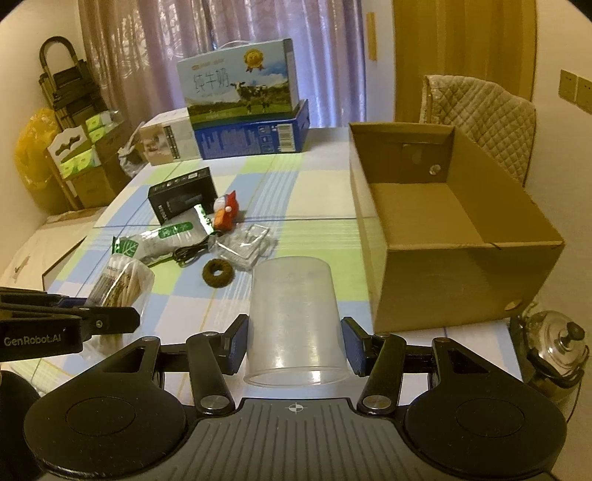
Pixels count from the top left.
Question: For the translucent plastic cup to reach the cardboard box seen at column 457, row 246, which depth direction relative to the camera is needed: farther or closer?
Answer: farther

Question: To bring the cardboard box seen at column 457, row 246 to the translucent plastic cup, is the motion to the right or to the left in the image?
Answer: left

Question: The gripper's maximum opening is 0.7 in. Is the translucent plastic cup too wide to go between the fingers? Yes or no?
Answer: yes

Question: I need the image direction: is the translucent plastic cup up or down from the cardboard box seen at column 457, row 246 in this shot?
Answer: down

